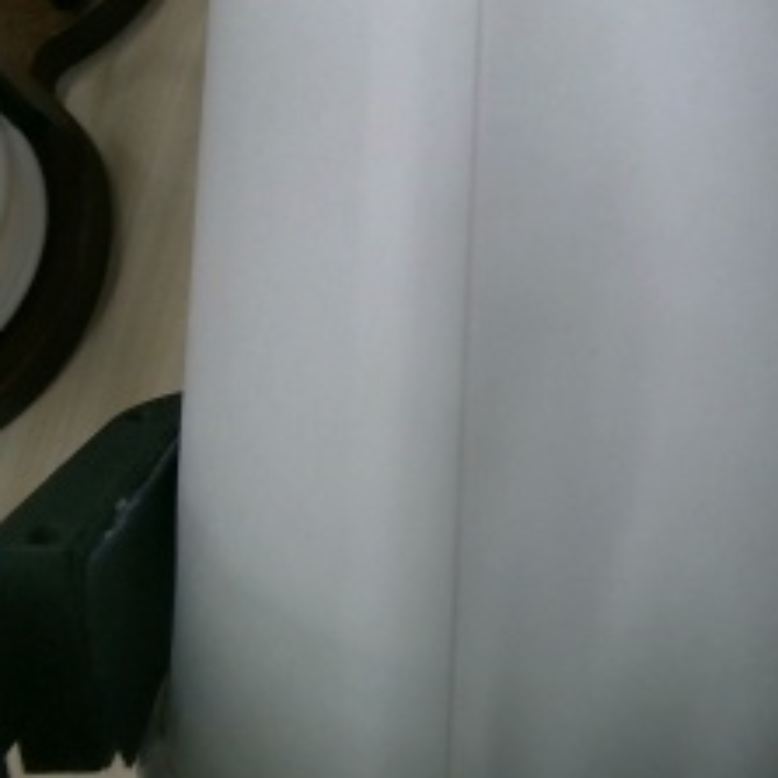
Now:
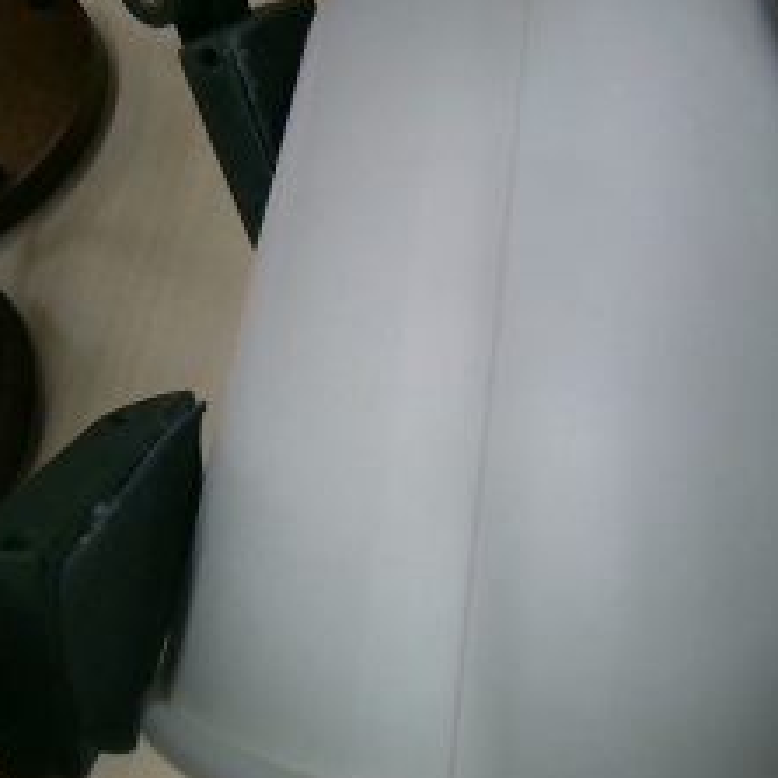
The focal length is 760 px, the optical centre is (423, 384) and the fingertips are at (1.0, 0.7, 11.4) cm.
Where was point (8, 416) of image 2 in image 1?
[89, 245]
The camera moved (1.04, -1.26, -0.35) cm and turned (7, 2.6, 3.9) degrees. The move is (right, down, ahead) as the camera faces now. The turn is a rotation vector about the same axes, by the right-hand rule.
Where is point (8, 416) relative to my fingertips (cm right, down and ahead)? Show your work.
Match in image 1: (89, 245)
Lens distortion: small
With the camera's turn undone = (89, 245) rotated by (-7, -2.6, -3.9) degrees = (46, 362)
Parallax in y = 362 - 416 = -54 px
Pixels from centre = 362 - 384 = -22 px
Depth = (focal length × move down - pixels from centre × move ahead) / parallax = (760 × (-1.26) - (-22) × (-0.35)) / (-54) = (-957.6 - 7.7) / (-54) = -965.3 / (-54) = 17.9 cm
Right of the camera = (x - centre x) × depth / focal length = (8 - 423) × 17.9 / 760 = -9.8 cm
Down from the camera = (y - centre y) × depth / focal length = (416 - 384) × 17.9 / 760 = 0.8 cm
From the fingertips = (right, down, depth) - fingertips = (-9.8, 0.8, 17.9) - (1.0, 0.7, 11.4) = (-10.8, 0.1, 6.5) cm
Would the fingertips close on that exact spot? no
